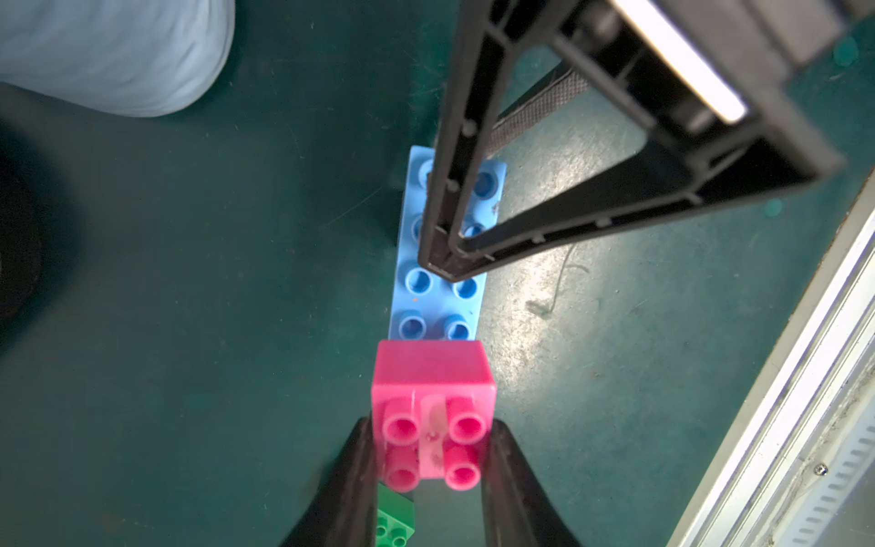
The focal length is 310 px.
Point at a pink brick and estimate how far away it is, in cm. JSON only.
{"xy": [433, 390], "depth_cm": 7.5}
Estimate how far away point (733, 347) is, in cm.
22.0
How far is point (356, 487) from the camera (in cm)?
6.2
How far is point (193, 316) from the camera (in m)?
0.175
